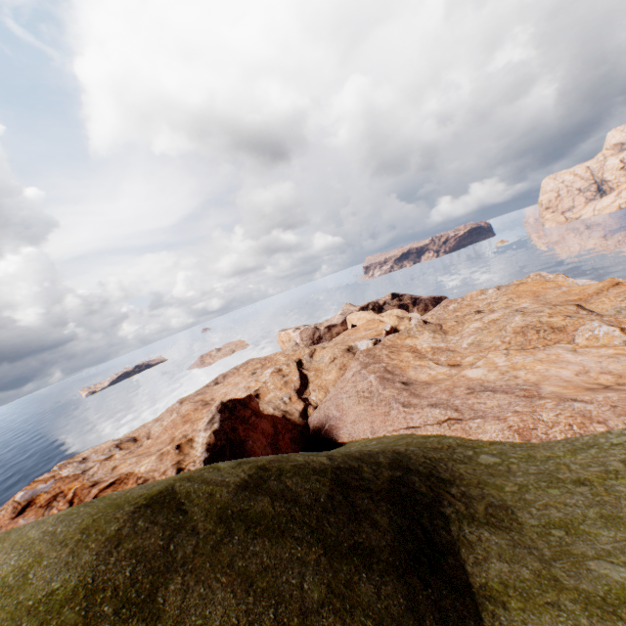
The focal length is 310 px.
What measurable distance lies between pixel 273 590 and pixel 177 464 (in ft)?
48.0

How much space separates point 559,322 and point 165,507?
37.7m

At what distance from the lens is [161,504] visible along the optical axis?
30.2 ft

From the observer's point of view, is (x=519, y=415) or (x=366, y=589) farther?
(x=519, y=415)

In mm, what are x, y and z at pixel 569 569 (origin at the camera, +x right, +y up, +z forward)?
(7556, -7556, 9211)

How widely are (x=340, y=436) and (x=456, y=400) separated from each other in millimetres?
12211

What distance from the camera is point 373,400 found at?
3353 centimetres

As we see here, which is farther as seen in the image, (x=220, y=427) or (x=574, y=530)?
(x=220, y=427)

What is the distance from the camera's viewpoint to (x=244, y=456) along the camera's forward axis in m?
22.9

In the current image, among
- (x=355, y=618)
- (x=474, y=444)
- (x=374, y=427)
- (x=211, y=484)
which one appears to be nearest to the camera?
(x=355, y=618)

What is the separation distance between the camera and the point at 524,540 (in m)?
10.5

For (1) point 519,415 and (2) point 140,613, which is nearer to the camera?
(2) point 140,613

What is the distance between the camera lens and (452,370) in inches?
1348

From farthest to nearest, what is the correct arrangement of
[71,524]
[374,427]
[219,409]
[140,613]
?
1. [374,427]
2. [219,409]
3. [71,524]
4. [140,613]

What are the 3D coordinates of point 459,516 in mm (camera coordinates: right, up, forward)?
(5384, -7508, 11523)

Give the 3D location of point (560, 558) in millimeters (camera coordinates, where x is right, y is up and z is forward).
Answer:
(7674, -7583, 9688)

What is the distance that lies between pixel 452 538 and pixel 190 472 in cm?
935

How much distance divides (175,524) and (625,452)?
1999cm

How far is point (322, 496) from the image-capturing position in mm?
10750

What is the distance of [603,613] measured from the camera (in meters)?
7.83

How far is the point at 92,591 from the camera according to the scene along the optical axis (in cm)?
688

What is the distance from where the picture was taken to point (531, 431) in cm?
1962

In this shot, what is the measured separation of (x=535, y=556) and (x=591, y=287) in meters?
44.9
